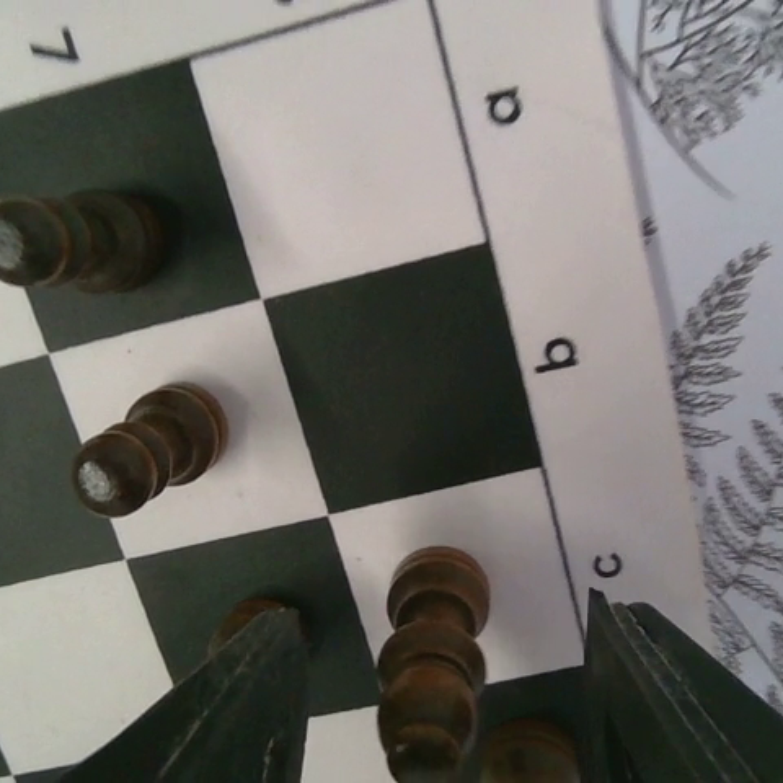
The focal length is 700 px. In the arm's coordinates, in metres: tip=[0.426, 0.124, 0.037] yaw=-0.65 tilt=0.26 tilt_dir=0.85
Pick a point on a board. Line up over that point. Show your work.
Board: pixel (389, 376)
Going straight down, the gripper lands at: (460, 646)
Error right in the image ≈ -0.010 m
Error up in the image ≈ 0.034 m
Image right, in the arm's axes = (cos(yaw), sin(yaw)) = (cos(-0.65), sin(-0.65)) = (0.796, -0.605)
Image up, in the arm's axes = (-sin(yaw), cos(yaw)) = (0.605, 0.796)
Move = error right · image right + error up · image up = -0.010 · (0.796, -0.605) + 0.034 · (0.605, 0.796) = (0.013, 0.033) m
Goal = tip + move = (0.426, 0.124) + (0.013, 0.033) = (0.439, 0.157) m
Distance to move = √(0.013² + 0.033²) = 0.035 m
Lined up already (within 0.02 m)? 0.035 ≥ 0.02, so no
